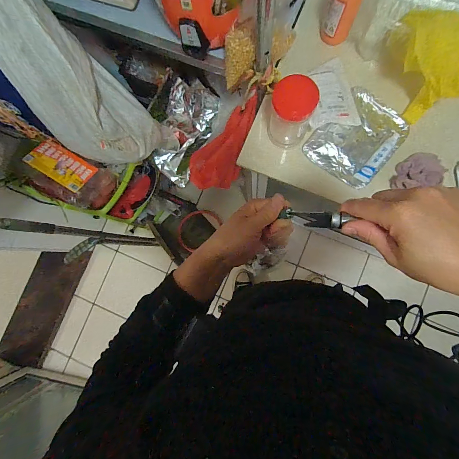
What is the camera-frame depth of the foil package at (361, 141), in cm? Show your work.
Edges: (385, 105), (329, 173)
Actual span across the line of sight ≈ 20.7 cm
Span in the image = √((385 − 329)² + (173 − 105)²) = 88 px
Focal length ≈ 270 px
Depth = focal length × actual span / span in the image = 270 × 20.7 / 88 = 63.5 cm
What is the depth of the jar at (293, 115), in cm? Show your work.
Edges: (303, 74), (276, 146)
Actual span across the line of sight ≈ 16.6 cm
Span in the image = √((303 − 276)² + (146 − 74)²) = 77 px
Depth = focal length × actual span / span in the image = 270 × 16.6 / 77 = 58.2 cm
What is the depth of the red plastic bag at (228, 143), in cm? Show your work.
Edges: (257, 102), (189, 178)
Actual span across the line of sight ≈ 30.8 cm
Span in the image = √((257 − 189)² + (178 − 102)²) = 102 px
Depth = focal length × actual span / span in the image = 270 × 30.8 / 102 = 81.5 cm
